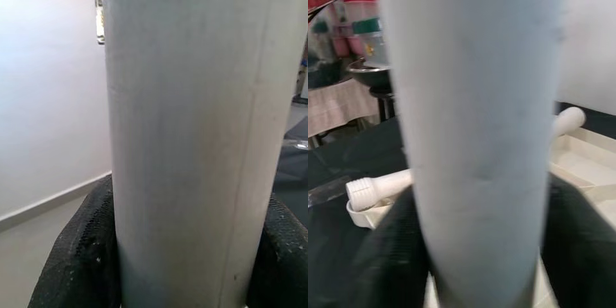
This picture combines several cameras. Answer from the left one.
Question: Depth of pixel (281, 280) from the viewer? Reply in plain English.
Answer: In this image, the depth of pixel (281, 280) is roughly 57 millimetres.

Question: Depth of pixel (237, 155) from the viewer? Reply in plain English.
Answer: In this image, the depth of pixel (237, 155) is roughly 54 millimetres.

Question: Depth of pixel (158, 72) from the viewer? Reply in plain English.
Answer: In this image, the depth of pixel (158, 72) is roughly 53 millimetres.

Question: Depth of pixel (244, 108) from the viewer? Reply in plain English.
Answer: In this image, the depth of pixel (244, 108) is roughly 54 millimetres.

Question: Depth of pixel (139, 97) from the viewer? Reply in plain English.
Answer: In this image, the depth of pixel (139, 97) is roughly 54 millimetres.

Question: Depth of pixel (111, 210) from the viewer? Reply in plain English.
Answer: In this image, the depth of pixel (111, 210) is roughly 68 millimetres.

